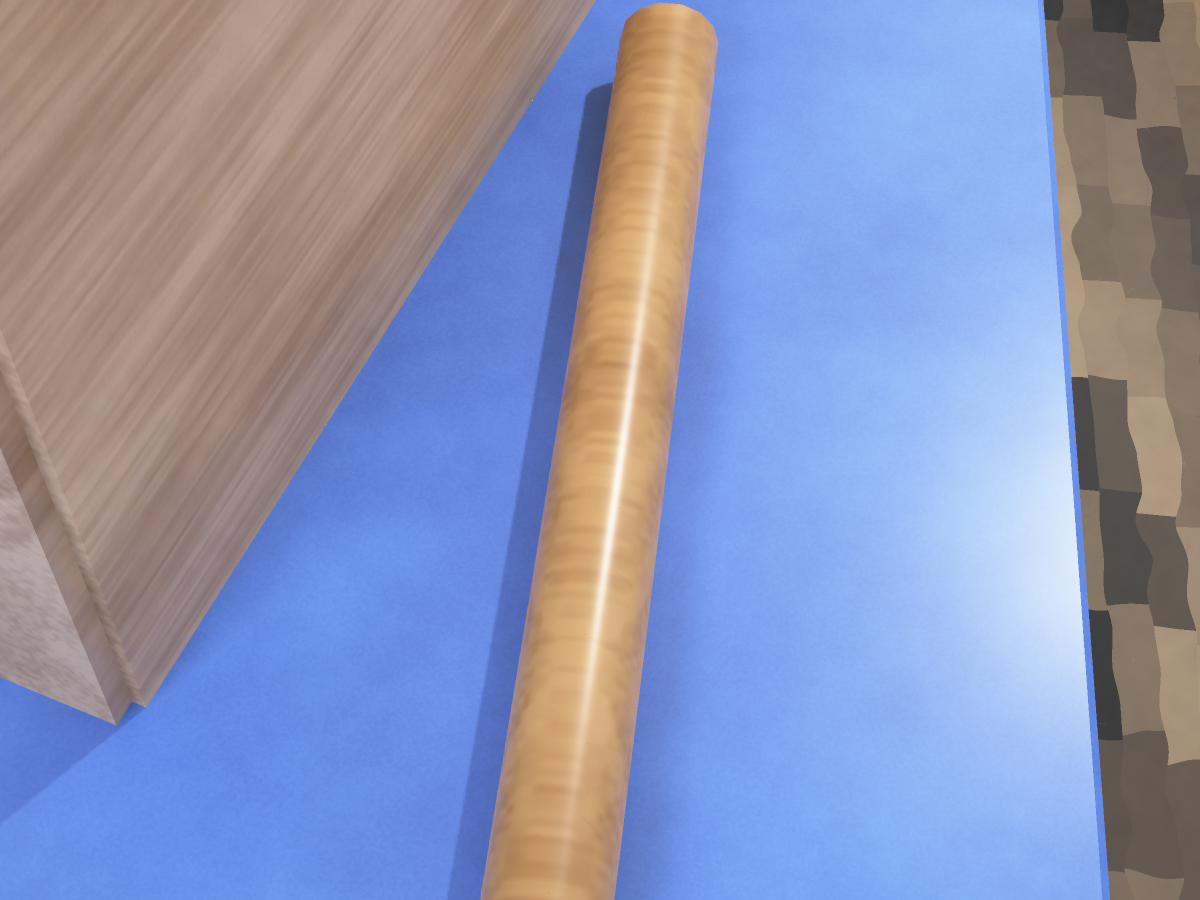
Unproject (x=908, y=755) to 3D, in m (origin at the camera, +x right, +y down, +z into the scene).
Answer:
(0.063, 0.062, 0.404)

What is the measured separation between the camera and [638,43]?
1.608ft

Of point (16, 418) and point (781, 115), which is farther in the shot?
point (781, 115)

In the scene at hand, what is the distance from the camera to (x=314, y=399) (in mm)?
440

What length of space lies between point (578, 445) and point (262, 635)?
7.8 cm

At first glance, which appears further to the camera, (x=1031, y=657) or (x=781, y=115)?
(x=781, y=115)

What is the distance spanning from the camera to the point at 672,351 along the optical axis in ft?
1.44

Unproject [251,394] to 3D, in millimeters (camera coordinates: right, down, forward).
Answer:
(-71, -11, 406)

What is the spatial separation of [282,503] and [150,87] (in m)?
0.13

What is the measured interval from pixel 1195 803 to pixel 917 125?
2.926 ft

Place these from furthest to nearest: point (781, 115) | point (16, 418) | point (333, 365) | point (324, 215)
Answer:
point (781, 115), point (333, 365), point (324, 215), point (16, 418)

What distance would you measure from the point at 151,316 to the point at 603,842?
127 millimetres

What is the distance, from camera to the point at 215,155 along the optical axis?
356mm

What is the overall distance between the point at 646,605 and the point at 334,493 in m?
0.08

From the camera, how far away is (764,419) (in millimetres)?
453

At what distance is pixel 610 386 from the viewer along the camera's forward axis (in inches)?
16.78

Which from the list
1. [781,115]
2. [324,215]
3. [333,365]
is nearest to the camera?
[324,215]

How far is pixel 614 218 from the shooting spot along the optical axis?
45.6cm

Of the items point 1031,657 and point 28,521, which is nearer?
point 28,521

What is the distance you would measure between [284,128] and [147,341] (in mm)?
52

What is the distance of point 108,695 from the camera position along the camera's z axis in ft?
1.31

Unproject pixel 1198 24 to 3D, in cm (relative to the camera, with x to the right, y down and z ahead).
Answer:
(51.5, -36.6, 170.8)

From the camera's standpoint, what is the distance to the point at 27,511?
1.124ft
